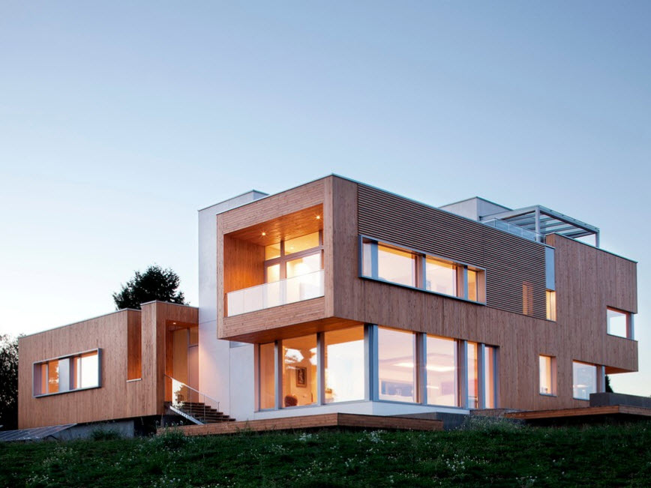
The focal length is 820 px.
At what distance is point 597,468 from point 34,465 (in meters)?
8.92

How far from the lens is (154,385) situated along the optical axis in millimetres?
26705

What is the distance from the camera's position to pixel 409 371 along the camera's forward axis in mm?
22949

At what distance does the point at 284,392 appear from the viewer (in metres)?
23.8

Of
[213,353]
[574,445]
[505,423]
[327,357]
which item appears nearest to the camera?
[574,445]

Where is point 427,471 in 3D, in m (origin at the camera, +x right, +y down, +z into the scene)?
(1.42, 3.16, 11.38)

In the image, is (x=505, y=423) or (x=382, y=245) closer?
(x=505, y=423)

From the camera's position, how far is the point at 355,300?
21541 millimetres

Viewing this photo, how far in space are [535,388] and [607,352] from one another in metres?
5.69

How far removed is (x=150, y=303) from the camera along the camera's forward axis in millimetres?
27639

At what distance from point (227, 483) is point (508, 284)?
689 inches

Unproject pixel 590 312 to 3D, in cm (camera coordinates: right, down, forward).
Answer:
(999, 260, 3089)

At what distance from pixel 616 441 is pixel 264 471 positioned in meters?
5.76

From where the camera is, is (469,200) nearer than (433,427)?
No

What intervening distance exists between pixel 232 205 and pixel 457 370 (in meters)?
9.58

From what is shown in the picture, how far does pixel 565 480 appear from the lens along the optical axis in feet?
35.7

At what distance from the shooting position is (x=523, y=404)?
1055 inches

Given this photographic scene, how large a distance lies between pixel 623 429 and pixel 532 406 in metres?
12.8

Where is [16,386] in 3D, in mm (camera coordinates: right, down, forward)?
(-17975, 8280, 47273)

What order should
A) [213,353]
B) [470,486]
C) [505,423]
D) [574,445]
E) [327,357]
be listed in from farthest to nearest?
[213,353]
[327,357]
[505,423]
[574,445]
[470,486]

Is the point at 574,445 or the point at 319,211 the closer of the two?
the point at 574,445

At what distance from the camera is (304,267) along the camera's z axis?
25369mm

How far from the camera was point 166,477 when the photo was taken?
38.5 feet
